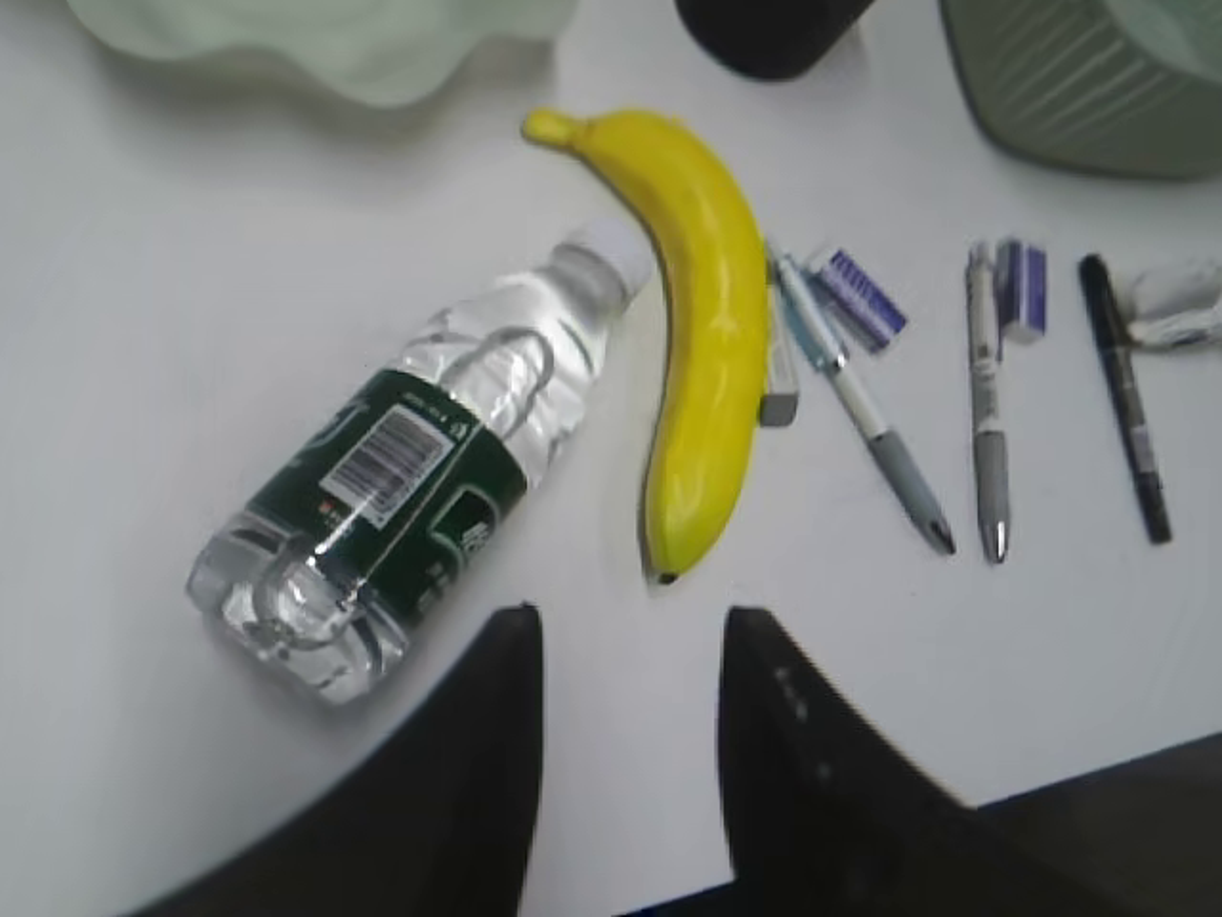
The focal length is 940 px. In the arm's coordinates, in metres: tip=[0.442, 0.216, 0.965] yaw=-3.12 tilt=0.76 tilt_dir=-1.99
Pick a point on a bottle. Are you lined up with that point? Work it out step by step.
Bottle: pixel (337, 558)
Where the gripper would land if it went straight down: (386, 707)
Gap right in the picture: about -0.025 m
Gap up in the picture: about 0.036 m
Picture right, in the arm's axes = (cos(yaw), sin(yaw)) = (cos(-3.12), sin(-3.12)) = (-1.000, -0.022)
Picture up, in the arm's axes = (-sin(yaw), cos(yaw)) = (0.022, -1.000)
Move = gap right * picture right + gap up * picture up = -0.025 * (-1.000, -0.022) + 0.036 * (0.022, -1.000) = (0.026, -0.035) m
Target = tip + move = (0.442, 0.216) + (0.026, -0.035) = (0.468, 0.181) m
Length of the move = sqrt(0.026^2 + (-0.035)^2) = 0.044 m
Lined up (within 0.02 m)? 0.044 >= 0.02, so no
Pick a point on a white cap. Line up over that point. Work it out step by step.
White cap: pixel (613, 239)
Where the gripper would land if it went straight down: (386, 707)
Gap right in the picture: about 0.071 m
Gap up in the picture: about 0.173 m
Picture right, in the arm's axes = (cos(yaw), sin(yaw)) = (cos(-3.12), sin(-3.12)) = (-1.000, -0.022)
Picture up, in the arm's axes = (-sin(yaw), cos(yaw)) = (0.022, -1.000)
Move = gap right * picture right + gap up * picture up = 0.071 * (-1.000, -0.022) + 0.173 * (0.022, -1.000) = (-0.067, -0.175) m
Target = tip + move = (0.442, 0.216) + (-0.067, -0.175) = (0.375, 0.041) m
Length of the move = sqrt((-0.067)^2 + (-0.175)^2) = 0.187 m
Lined up before the move (within 0.02 m)? 0.187 >= 0.02, so no
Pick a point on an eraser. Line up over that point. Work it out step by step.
Eraser: pixel (867, 314)
Where the gripper would land if it went straight down: (386, 707)
Gap right in the picture: about 0.187 m
Gap up in the picture: about 0.161 m
Picture right, in the arm's axes = (cos(yaw), sin(yaw)) = (cos(-3.12), sin(-3.12)) = (-1.000, -0.022)
Picture up, in the arm's axes = (-sin(yaw), cos(yaw)) = (0.022, -1.000)
Move = gap right * picture right + gap up * picture up = 0.187 * (-1.000, -0.022) + 0.161 * (0.022, -1.000) = (-0.183, -0.165) m
Target = tip + move = (0.442, 0.216) + (-0.183, -0.165) = (0.259, 0.051) m
Length of the move = sqrt((-0.183)^2 + (-0.165)^2) = 0.246 m
Lined up before the move (within 0.02 m)? 0.246 >= 0.02, so no
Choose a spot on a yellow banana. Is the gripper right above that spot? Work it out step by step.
Yellow banana: pixel (659, 167)
Where the gripper would land if it went straight down: (386, 707)
Gap right in the picture: about 0.085 m
Gap up in the picture: about 0.201 m
Picture right, in the arm's axes = (cos(yaw), sin(yaw)) = (cos(-3.12), sin(-3.12)) = (-1.000, -0.022)
Picture up, in the arm's axes = (-sin(yaw), cos(yaw)) = (0.022, -1.000)
Move = gap right * picture right + gap up * picture up = 0.085 * (-1.000, -0.022) + 0.201 * (0.022, -1.000) = (-0.081, -0.203) m
Target = tip + move = (0.442, 0.216) + (-0.081, -0.203) = (0.361, 0.013) m
Length of the move = sqrt((-0.081)^2 + (-0.203)^2) = 0.219 m
Lined up (within 0.02 m)? 0.219 >= 0.02, so no
